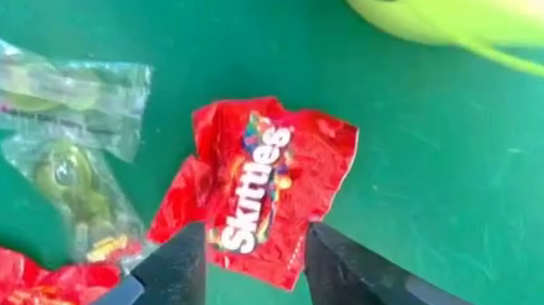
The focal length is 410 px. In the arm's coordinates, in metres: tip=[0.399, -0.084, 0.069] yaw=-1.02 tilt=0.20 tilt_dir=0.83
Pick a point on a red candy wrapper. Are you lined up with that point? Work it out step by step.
Red candy wrapper: pixel (256, 186)
Spot straight below the gripper: (260, 194)
Offset right in the picture ≈ -0.001 m
Offset up in the picture ≈ 0.004 m
Picture right, in the arm's axes = (cos(yaw), sin(yaw)) = (cos(-1.02), sin(-1.02)) = (0.523, -0.852)
Picture up, in the arm's axes = (-sin(yaw), cos(yaw)) = (0.852, 0.523)
Move = offset right × picture right + offset up × picture up = -0.001 × (0.523, -0.852) + 0.004 × (0.852, 0.523) = (0.003, 0.003) m
New position = tip + move = (0.399, -0.084) + (0.003, 0.003) = (0.402, -0.081) m
Length of the move = √(0.003² + 0.003²) = 0.004 m
Lined up (within 0.02 m)? 0.004 < 0.02, so yes
